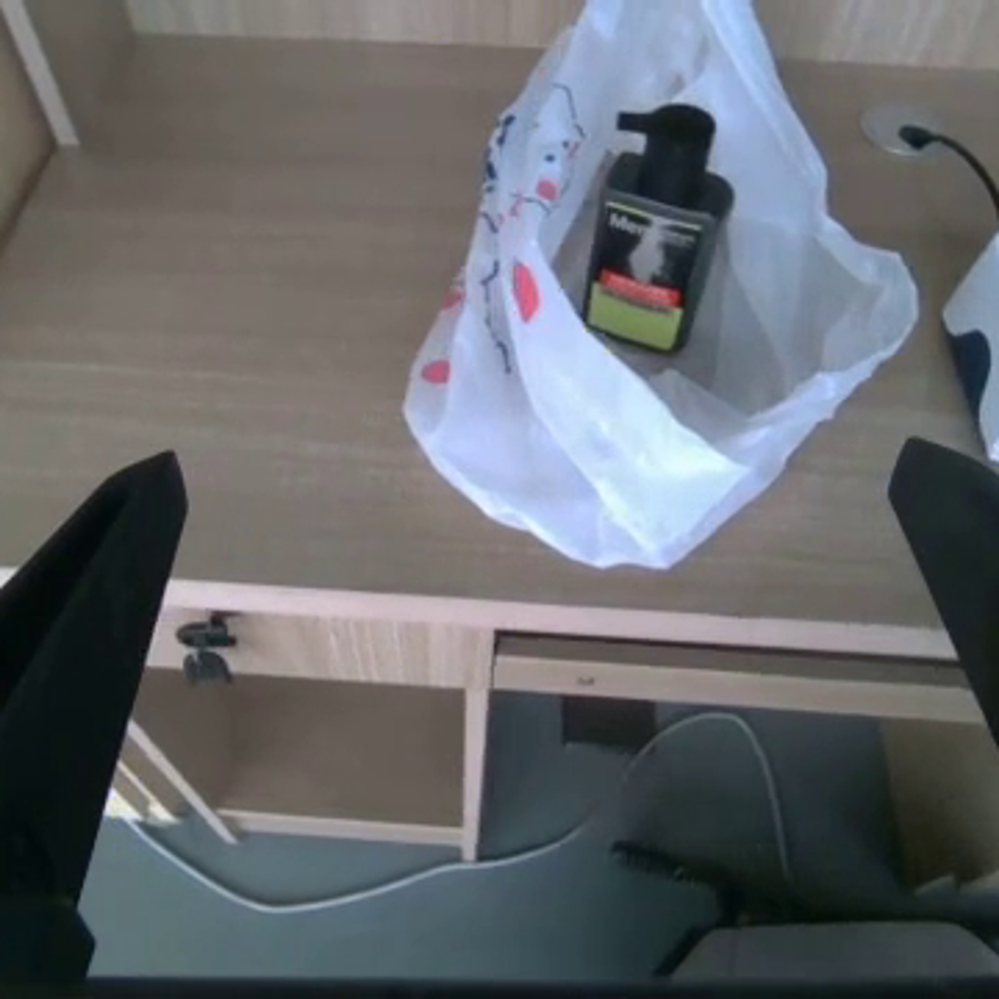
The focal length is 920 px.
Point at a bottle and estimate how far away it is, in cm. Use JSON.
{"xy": [667, 198], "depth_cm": 43.8}
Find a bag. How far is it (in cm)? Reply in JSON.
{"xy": [611, 448], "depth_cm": 39.2}
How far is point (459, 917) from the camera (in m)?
1.009
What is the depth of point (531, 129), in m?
0.460
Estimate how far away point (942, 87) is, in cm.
66.1
